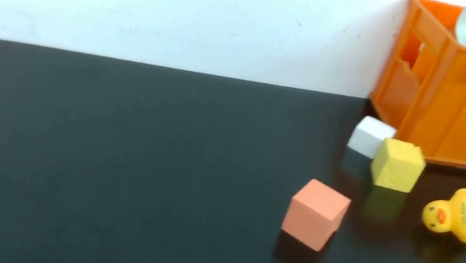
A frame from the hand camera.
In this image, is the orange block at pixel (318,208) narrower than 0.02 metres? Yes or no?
No.
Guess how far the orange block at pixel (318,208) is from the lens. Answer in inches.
15.4 inches.
